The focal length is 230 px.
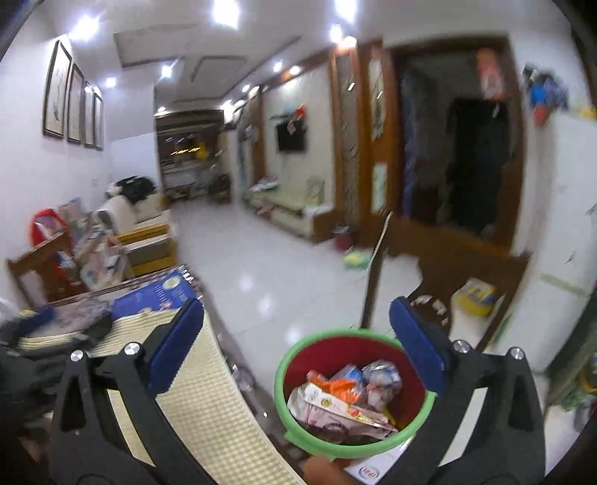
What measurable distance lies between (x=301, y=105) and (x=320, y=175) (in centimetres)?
103.5

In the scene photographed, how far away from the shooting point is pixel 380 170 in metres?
2.087

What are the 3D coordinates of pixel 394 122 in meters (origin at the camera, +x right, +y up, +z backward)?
(0.895, 1.022, -1.797)

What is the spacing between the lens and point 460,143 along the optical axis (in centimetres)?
260.4

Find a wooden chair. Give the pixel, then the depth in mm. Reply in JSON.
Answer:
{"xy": [447, 276], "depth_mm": 449}

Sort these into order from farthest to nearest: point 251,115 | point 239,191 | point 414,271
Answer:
point 239,191, point 251,115, point 414,271

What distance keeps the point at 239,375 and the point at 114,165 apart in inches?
149.48

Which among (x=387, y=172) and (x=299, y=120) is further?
(x=299, y=120)

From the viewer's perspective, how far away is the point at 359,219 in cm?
239.0

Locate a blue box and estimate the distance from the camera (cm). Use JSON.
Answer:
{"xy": [156, 294], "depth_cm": 55.9}

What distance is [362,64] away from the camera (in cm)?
177.5

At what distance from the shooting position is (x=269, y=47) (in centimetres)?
208.7

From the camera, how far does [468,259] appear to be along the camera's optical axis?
408 mm

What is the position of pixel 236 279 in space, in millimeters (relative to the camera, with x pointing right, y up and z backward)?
(-559, -415, -2027)

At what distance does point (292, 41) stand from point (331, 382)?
2970mm

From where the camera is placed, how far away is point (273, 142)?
359.7 cm

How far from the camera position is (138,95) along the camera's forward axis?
2238 millimetres

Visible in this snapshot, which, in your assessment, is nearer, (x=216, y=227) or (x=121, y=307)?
(x=121, y=307)

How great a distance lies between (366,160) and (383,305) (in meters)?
1.393
